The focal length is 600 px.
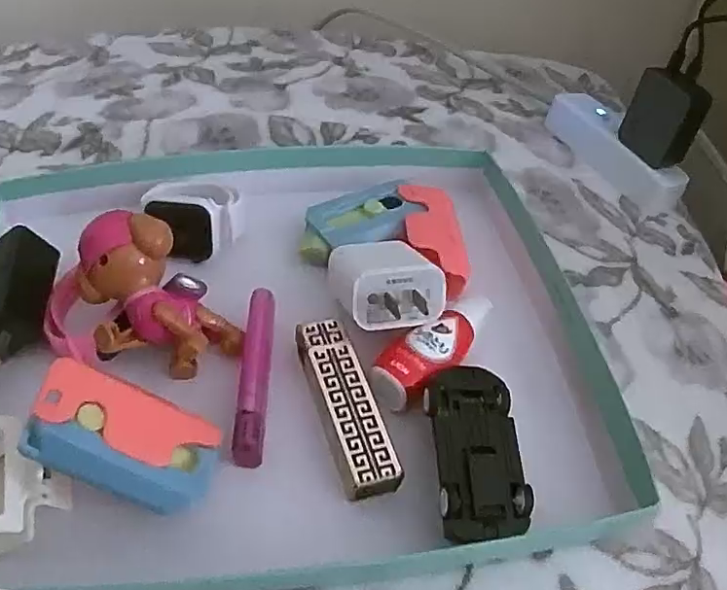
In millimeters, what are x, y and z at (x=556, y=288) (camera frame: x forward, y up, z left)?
(292, 6, -97)

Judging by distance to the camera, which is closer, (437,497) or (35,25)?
(437,497)

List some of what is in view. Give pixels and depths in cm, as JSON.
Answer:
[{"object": "patterned gold bar", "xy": [354, 412], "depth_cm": 23.1}, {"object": "purple pen", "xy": [254, 378], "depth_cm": 23.3}, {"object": "black adapter", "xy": [661, 121], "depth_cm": 36.6}, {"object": "red bottle", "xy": [418, 359], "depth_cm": 24.6}, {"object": "white charger", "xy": [388, 295], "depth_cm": 25.3}, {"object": "black toy car", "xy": [481, 456], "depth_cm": 21.4}]

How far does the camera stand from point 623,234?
37.3cm

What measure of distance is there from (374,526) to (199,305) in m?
0.12

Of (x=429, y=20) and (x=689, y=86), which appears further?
(x=429, y=20)

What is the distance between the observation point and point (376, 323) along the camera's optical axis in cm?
25.4

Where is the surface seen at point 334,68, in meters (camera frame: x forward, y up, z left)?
(0.469, 0.188, 0.018)

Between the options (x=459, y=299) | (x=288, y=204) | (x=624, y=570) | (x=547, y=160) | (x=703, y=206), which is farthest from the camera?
(x=703, y=206)

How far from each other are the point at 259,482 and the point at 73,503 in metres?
0.07

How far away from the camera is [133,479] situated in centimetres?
18.3

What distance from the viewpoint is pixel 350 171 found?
347mm

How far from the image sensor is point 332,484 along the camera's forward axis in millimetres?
224

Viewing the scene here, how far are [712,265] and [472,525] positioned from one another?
0.29m

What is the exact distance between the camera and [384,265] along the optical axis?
9.90 inches

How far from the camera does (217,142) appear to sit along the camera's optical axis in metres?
0.37

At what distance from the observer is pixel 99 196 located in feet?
1.03
